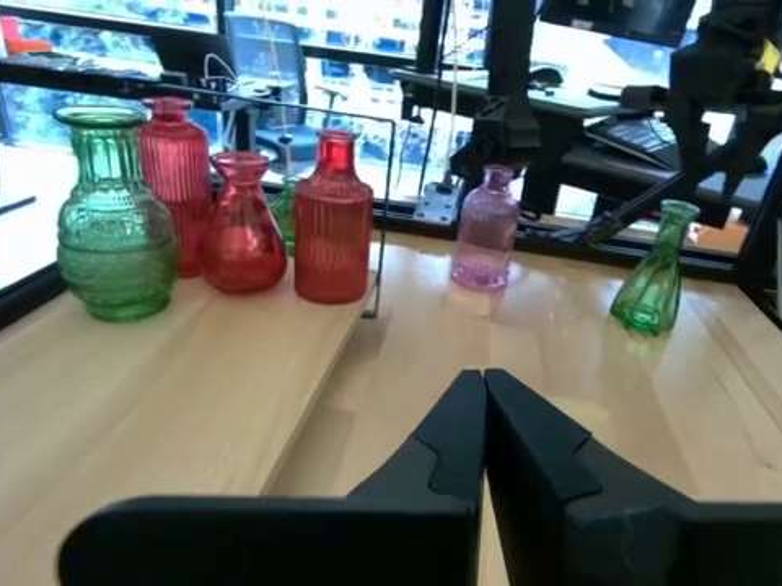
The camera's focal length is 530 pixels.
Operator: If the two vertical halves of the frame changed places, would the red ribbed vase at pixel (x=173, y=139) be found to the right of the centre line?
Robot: Yes
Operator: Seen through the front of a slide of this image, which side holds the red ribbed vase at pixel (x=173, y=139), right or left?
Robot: Left
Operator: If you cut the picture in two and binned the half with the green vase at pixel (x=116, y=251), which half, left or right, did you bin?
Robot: Left
